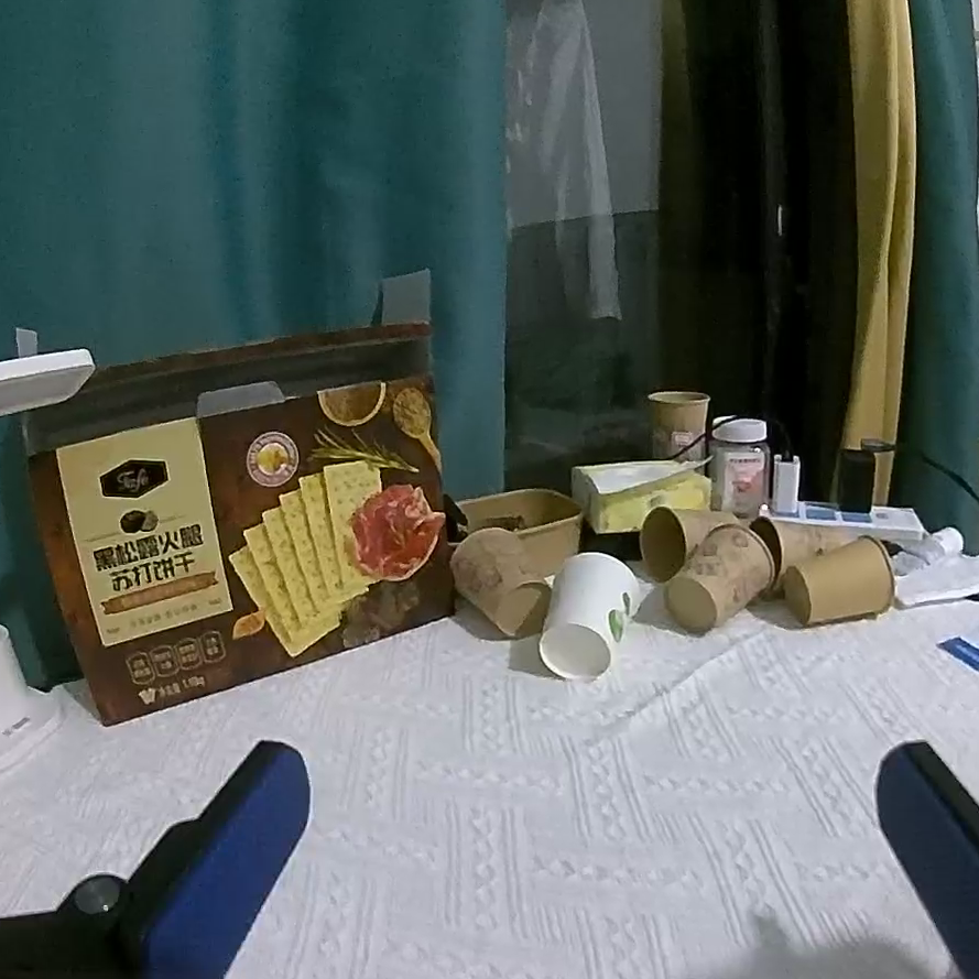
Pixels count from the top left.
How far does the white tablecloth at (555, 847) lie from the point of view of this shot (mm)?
346
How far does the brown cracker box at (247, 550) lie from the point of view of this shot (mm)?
468
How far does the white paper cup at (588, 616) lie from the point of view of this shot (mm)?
493
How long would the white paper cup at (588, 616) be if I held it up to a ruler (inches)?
4.1
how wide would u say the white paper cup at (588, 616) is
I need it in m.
0.058
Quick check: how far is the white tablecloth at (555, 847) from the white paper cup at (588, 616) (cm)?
18.7
